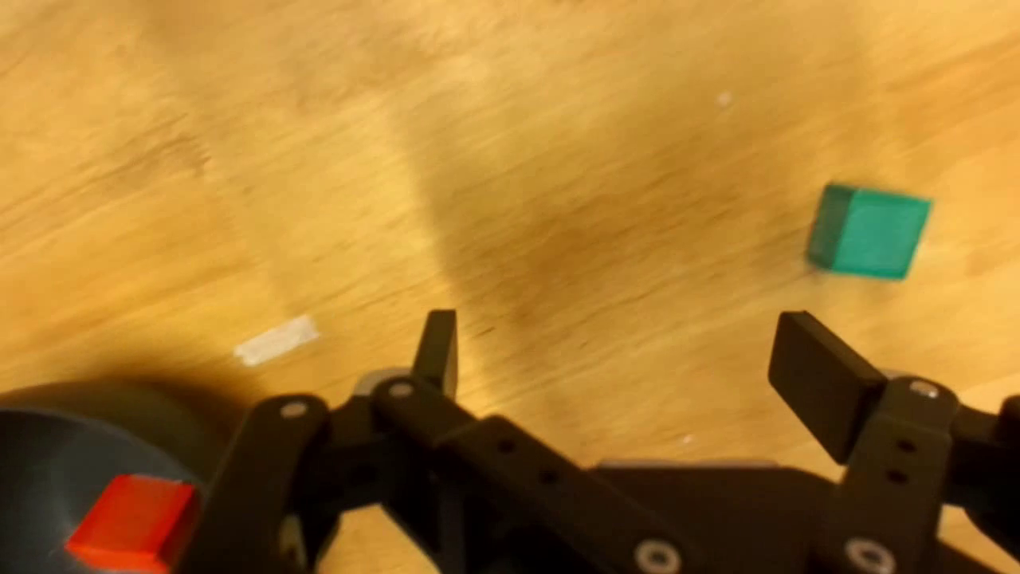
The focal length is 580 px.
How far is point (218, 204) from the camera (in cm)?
26.0
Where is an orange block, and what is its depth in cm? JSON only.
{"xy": [129, 536], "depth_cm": 27.3}
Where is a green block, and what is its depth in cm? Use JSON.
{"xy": [869, 224], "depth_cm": 23.3}
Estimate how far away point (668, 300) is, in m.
0.270
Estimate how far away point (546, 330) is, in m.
0.276
